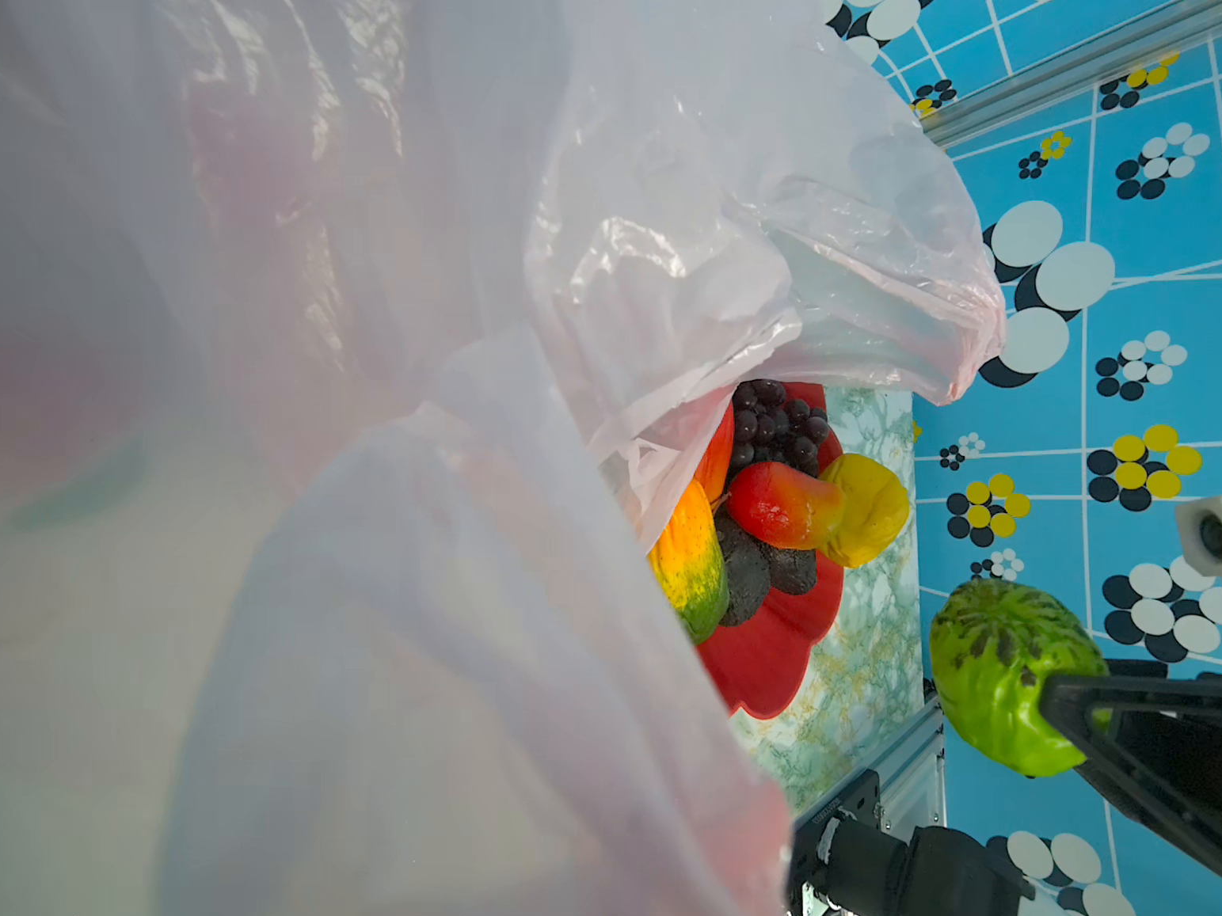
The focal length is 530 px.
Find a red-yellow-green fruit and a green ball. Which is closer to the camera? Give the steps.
Red-yellow-green fruit: pixel (784, 506), depth ≈ 33.4 cm
Green ball: pixel (1006, 635), depth ≈ 22.1 cm
Compare the depths: 22.1 < 33.4
Answer: green ball
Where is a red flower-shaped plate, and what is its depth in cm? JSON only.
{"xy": [757, 655], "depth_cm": 39.0}
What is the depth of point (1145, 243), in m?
0.618
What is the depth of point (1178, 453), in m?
0.591
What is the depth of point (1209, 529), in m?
0.234
